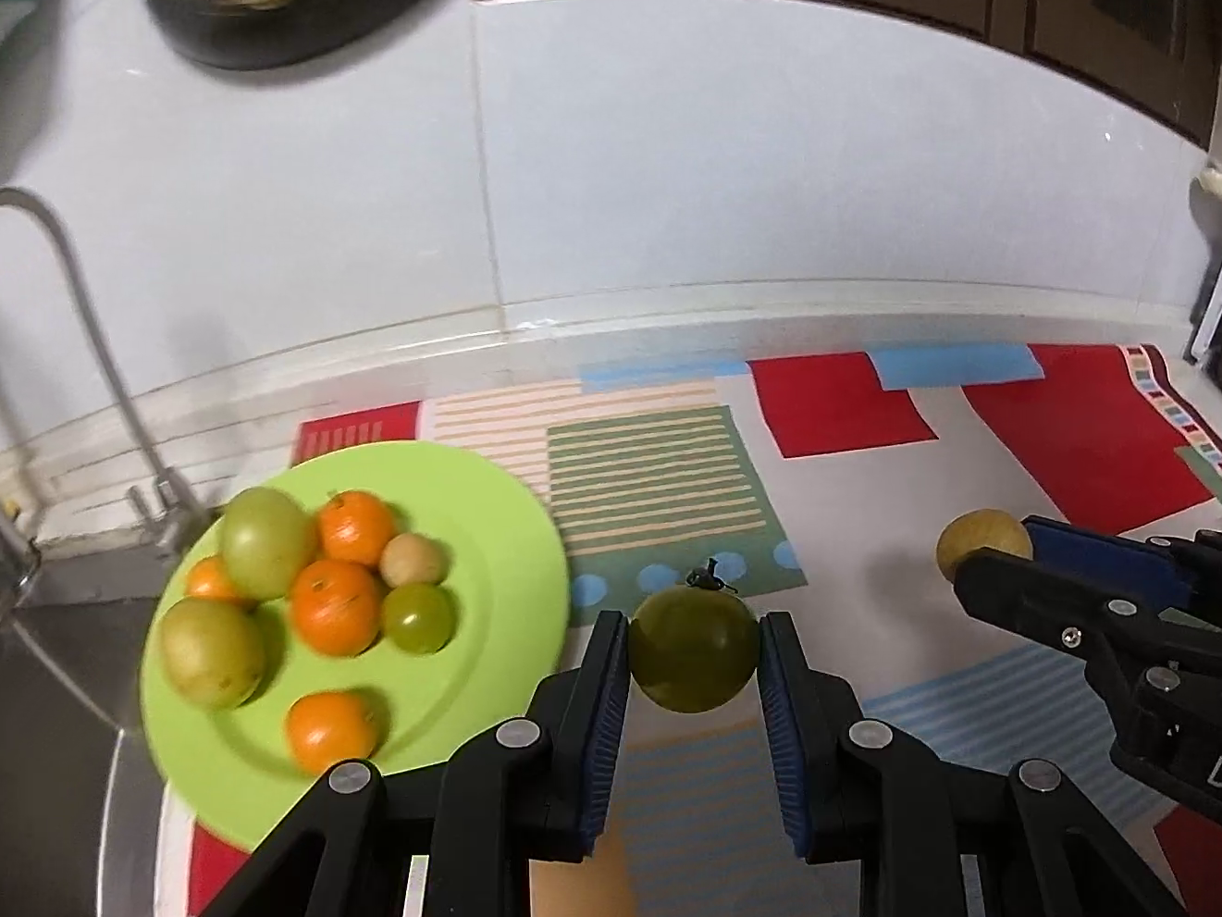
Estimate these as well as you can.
> Out of the colourful patterned mat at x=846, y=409 and the lime-green plate, which is closer in? Answer in a sentence.
Of the colourful patterned mat and the lime-green plate, the camera is closer to the lime-green plate.
> Is the green tomato's width under 0.039 m? Answer yes or no.
Yes.
> How long would a straight line from the green tomato at x=694, y=648 to the colourful patterned mat be? Answer in a sentence.
From the green tomato to the colourful patterned mat it is 0.258 m.
